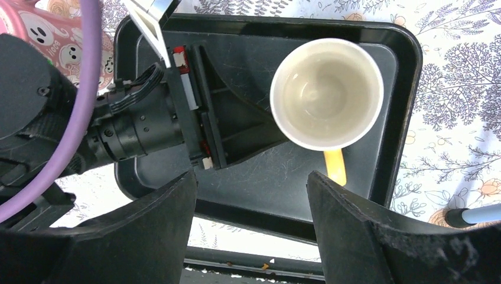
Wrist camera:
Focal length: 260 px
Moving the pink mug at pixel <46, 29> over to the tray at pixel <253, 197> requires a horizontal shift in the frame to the right.
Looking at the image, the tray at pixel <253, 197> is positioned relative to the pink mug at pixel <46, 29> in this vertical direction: down.
